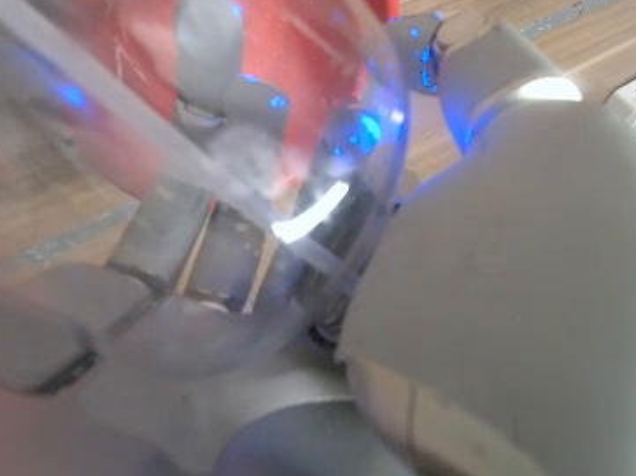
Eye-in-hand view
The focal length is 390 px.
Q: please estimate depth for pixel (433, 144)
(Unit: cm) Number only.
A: 42.7
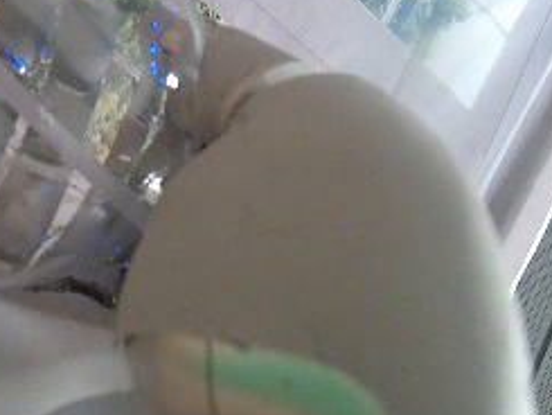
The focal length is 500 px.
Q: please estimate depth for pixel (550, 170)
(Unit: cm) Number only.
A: 90.6
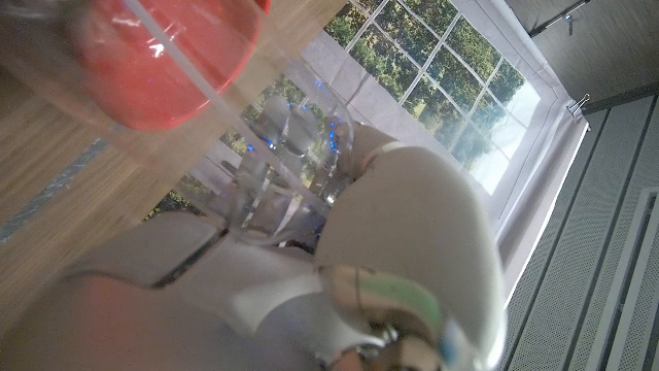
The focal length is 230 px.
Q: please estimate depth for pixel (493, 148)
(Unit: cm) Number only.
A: 72.5
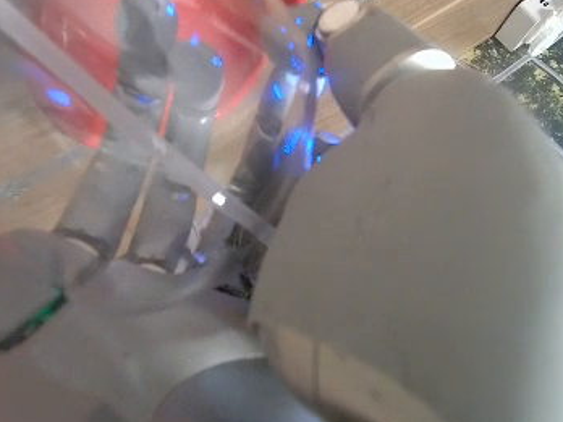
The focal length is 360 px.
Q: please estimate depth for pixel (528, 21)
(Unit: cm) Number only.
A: 62.3
